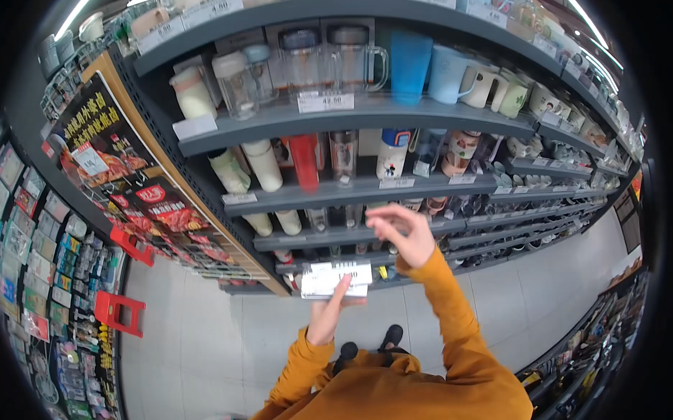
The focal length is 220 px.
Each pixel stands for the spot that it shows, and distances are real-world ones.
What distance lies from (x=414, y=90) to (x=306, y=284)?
0.406 metres

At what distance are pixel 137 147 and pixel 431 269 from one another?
0.563 m

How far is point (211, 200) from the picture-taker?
539mm

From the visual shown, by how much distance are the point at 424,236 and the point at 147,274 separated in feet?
8.233

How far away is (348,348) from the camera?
1270mm

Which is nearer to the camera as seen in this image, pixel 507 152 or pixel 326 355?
pixel 326 355

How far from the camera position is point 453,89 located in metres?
0.386

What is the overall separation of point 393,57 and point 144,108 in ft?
1.559

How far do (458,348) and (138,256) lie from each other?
8.192 ft

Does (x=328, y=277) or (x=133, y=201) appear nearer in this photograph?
(x=328, y=277)

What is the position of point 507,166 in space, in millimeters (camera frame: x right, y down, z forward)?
(565, -147, 551)

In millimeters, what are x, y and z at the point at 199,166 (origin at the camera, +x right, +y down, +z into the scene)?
(-332, -110, 457)

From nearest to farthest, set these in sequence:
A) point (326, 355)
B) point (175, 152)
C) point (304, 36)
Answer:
point (304, 36), point (326, 355), point (175, 152)

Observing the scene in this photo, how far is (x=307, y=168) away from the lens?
548 millimetres

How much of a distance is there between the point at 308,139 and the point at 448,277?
1.323 feet

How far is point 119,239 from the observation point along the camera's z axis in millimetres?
1227

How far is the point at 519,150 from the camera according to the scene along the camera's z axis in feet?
1.666

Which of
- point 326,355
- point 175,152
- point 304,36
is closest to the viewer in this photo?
point 304,36

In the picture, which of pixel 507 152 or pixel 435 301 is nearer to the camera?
pixel 435 301

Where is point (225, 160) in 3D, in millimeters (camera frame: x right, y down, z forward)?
(-274, -125, 486)

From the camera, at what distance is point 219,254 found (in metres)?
0.649

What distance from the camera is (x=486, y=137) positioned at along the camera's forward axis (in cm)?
53.4

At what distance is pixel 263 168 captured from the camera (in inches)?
21.13
